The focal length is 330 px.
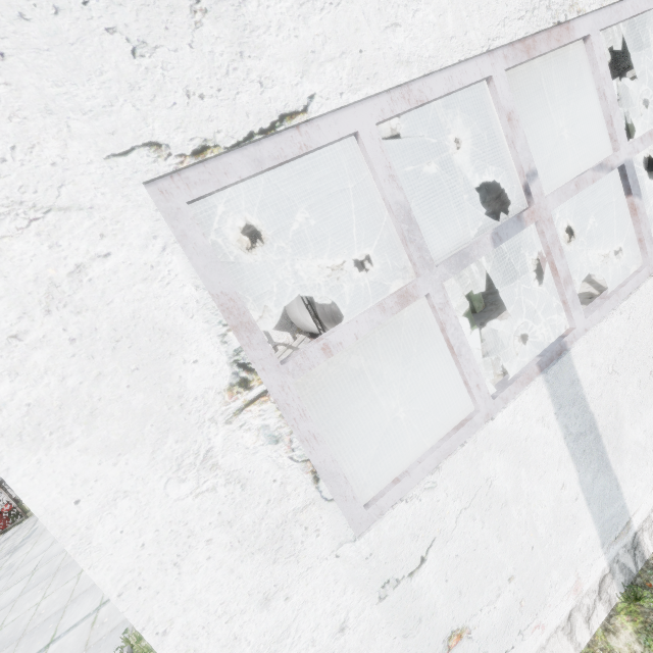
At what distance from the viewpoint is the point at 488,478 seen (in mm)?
2602

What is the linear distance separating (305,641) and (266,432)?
1.40 m

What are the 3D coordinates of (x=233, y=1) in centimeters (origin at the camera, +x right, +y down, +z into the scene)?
(-50, -175, 176)

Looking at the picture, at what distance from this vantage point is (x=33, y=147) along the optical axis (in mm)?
1475

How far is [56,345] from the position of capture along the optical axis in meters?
1.54

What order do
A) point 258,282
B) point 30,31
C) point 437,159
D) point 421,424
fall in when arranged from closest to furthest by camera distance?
point 30,31 < point 421,424 < point 258,282 < point 437,159

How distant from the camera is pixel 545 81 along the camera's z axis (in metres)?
20.5

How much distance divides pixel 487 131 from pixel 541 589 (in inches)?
1184

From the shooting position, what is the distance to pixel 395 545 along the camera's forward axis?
2297mm

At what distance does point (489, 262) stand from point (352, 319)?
15179 millimetres

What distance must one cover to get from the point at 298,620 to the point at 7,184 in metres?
2.83

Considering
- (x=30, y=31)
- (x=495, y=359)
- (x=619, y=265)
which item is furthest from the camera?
(x=619, y=265)

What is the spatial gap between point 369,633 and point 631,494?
307 cm

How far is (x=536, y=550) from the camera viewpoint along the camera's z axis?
112 inches

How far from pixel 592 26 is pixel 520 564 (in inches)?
187

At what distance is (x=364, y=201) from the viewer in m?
22.3

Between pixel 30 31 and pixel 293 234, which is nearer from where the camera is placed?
pixel 30 31

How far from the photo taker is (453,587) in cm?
251

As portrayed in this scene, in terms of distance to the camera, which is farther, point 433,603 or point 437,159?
point 437,159

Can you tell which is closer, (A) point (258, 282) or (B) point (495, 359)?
(B) point (495, 359)

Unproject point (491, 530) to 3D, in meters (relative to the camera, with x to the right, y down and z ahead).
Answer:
(1.33, 1.65, 2.64)

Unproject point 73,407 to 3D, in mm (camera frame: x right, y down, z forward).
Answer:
(-1215, 390, 1571)

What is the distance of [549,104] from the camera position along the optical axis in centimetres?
2102
